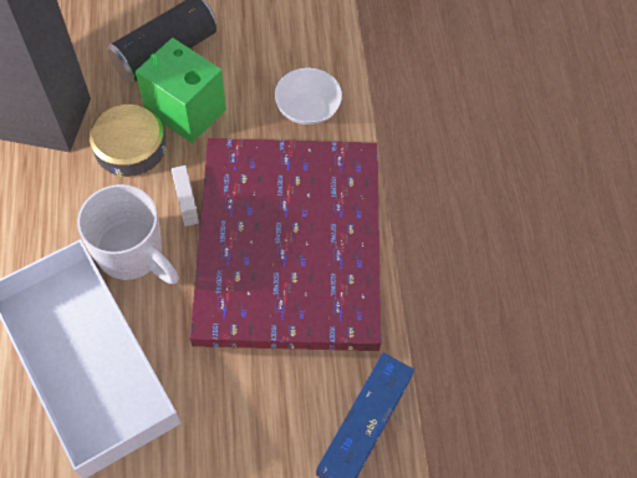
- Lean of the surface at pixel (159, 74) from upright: 90°
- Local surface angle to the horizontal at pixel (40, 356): 0°
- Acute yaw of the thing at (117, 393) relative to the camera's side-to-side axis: 58°
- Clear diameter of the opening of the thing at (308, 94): 7.8 cm
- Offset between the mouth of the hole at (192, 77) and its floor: 1.2 cm
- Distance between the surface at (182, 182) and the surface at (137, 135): 8.5 cm
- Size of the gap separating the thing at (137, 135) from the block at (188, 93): 0.8 cm
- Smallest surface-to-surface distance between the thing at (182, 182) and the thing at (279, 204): 0.4 cm
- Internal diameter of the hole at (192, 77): 2.0 cm
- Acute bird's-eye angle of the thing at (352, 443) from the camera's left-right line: 60°
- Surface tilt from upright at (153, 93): 0°
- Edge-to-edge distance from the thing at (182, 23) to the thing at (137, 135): 4.2 cm
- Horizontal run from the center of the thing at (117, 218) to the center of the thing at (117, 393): 13.4 cm
